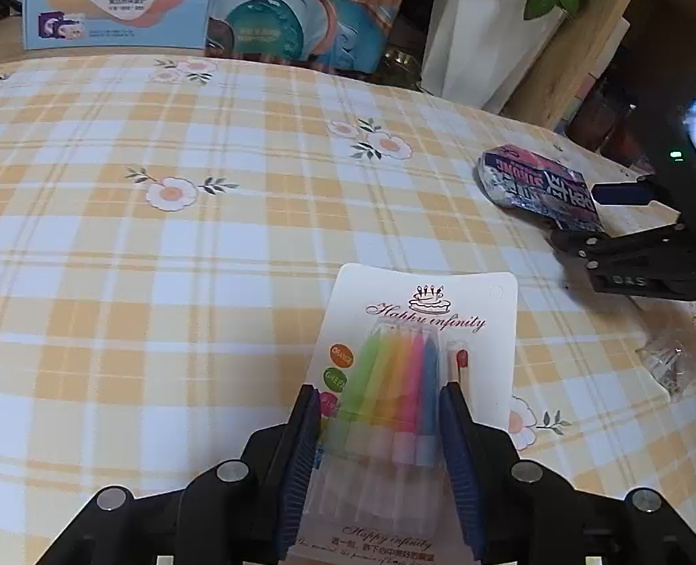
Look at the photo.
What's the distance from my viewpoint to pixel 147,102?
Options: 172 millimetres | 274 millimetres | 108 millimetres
274 millimetres
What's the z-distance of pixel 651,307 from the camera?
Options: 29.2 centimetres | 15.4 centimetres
29.2 centimetres
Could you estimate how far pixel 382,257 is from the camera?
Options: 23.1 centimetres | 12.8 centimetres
23.1 centimetres
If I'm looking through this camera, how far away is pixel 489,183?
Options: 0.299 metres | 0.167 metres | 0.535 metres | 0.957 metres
0.299 metres
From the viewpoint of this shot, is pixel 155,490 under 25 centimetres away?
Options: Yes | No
Yes
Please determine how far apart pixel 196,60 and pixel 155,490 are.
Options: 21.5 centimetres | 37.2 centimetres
37.2 centimetres
